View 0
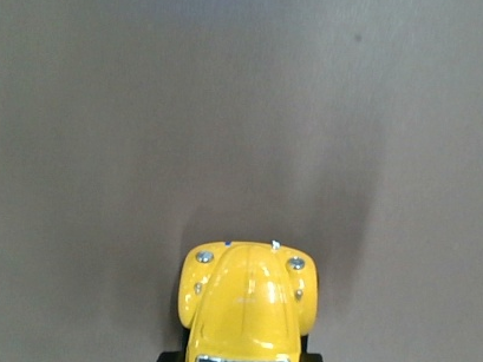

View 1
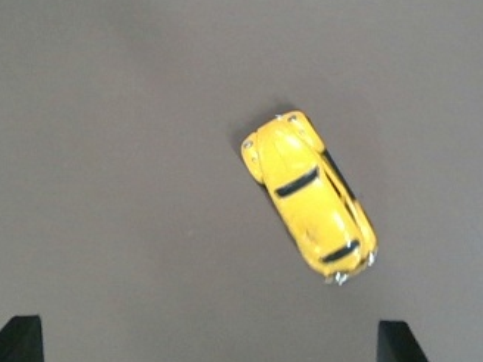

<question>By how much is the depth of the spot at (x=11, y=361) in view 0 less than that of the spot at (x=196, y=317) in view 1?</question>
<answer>0.226 meters</answer>
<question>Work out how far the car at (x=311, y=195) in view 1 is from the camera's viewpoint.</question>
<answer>0.326 meters</answer>
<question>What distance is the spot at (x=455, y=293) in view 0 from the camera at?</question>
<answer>0.169 meters</answer>
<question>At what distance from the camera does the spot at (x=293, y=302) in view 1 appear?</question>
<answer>0.387 meters</answer>
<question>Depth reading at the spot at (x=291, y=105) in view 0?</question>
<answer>0.168 meters</answer>
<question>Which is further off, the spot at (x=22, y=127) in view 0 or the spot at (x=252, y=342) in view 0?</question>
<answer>The spot at (x=22, y=127) in view 0</answer>
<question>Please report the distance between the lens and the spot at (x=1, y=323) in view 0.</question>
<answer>0.170 meters</answer>
